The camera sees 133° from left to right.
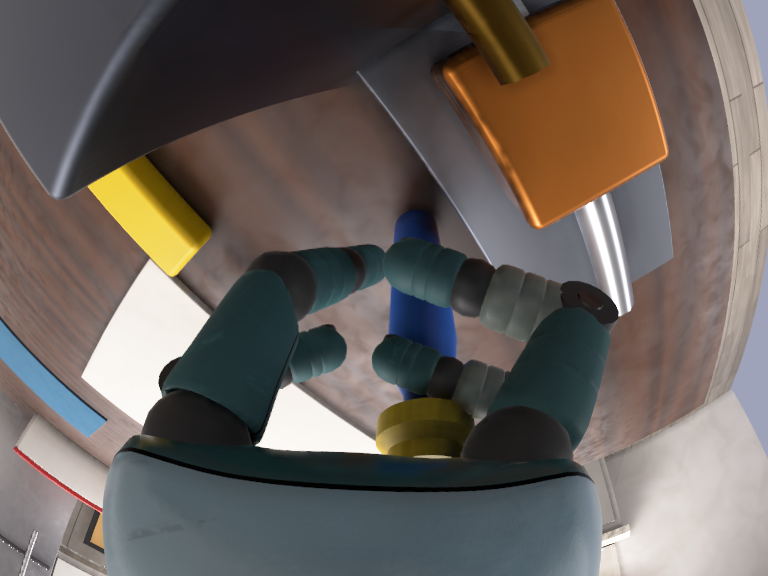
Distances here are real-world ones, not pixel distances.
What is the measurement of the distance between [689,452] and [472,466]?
390.7 centimetres

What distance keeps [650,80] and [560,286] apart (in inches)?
8.28

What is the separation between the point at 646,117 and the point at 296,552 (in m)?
0.15

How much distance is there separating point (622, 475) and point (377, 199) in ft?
12.35

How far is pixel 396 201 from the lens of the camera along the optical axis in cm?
21.7

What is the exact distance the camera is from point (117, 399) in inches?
16.79

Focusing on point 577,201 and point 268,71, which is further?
point 577,201

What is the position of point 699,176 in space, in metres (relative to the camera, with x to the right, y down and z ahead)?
(0.263, -0.093, 0.175)

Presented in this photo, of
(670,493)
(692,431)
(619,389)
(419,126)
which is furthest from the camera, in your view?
(692,431)

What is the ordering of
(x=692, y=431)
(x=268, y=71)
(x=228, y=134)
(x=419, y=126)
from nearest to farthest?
(x=268, y=71) → (x=419, y=126) → (x=228, y=134) → (x=692, y=431)

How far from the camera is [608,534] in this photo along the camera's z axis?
1.58 metres

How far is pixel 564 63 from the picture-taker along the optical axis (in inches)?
3.17

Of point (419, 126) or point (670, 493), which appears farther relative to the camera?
point (670, 493)

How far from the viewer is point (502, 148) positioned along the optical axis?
4.01 inches

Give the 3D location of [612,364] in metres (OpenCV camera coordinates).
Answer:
(0.261, 0.087, 0.309)

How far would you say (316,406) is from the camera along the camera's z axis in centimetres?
35.6

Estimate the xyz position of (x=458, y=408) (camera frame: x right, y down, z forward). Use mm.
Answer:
(23, 38, 98)

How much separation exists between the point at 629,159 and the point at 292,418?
40.9 cm

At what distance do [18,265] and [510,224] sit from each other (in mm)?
618

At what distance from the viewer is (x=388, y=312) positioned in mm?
276

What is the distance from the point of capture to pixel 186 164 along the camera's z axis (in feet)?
0.67

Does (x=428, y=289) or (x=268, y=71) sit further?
(x=428, y=289)

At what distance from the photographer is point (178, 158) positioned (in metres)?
0.20
